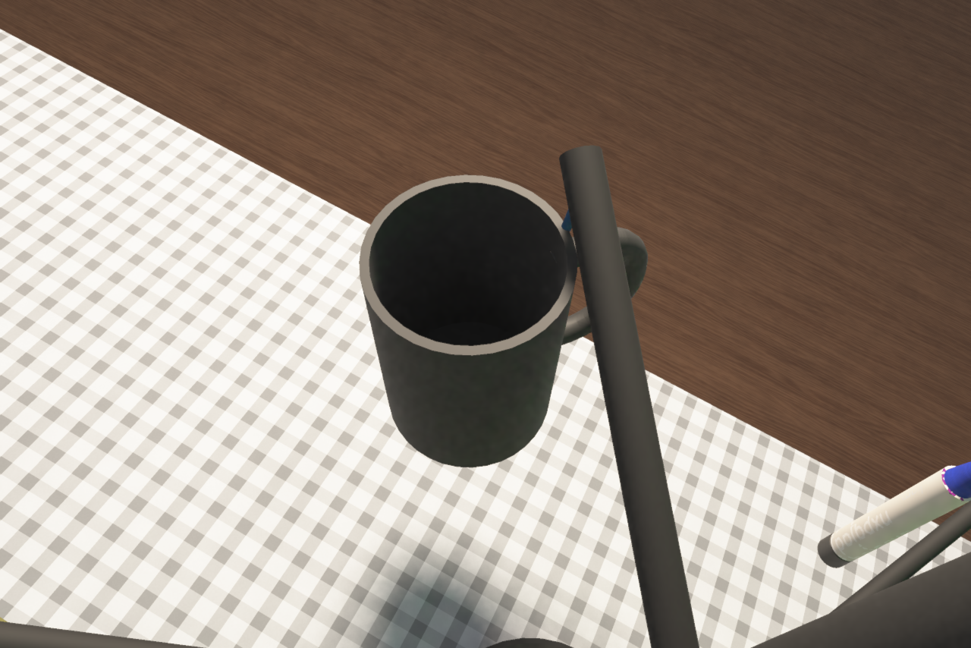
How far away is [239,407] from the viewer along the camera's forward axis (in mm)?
410

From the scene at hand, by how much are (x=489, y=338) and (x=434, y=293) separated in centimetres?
3.6

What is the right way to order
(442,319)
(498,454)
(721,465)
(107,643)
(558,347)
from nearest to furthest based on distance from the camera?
(107,643) < (558,347) < (498,454) < (442,319) < (721,465)

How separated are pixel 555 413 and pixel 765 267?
1.469 m

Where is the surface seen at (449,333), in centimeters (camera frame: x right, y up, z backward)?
(-1.5, -0.4, -32.0)

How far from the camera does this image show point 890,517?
0.304 m

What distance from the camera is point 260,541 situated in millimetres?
373

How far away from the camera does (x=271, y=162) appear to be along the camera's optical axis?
64.80 inches

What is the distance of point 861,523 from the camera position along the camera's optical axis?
1.051 ft

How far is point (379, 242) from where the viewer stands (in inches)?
9.45

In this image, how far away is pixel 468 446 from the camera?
10.83 inches

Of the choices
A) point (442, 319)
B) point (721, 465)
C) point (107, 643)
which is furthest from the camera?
point (721, 465)

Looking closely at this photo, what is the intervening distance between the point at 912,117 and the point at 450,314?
2.388 meters

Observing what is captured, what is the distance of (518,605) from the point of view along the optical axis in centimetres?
38.1

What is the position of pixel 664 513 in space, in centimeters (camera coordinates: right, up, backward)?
(4.8, -5.1, -20.4)

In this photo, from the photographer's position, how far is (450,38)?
2015mm

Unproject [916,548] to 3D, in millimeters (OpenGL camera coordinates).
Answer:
(117, -61, -207)

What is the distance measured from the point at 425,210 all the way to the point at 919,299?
74.16 inches

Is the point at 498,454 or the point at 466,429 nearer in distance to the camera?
the point at 466,429

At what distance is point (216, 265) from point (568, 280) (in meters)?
0.297

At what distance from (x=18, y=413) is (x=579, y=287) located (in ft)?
4.331

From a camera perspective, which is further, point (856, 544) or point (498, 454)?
point (856, 544)

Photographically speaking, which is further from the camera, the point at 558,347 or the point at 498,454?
the point at 498,454
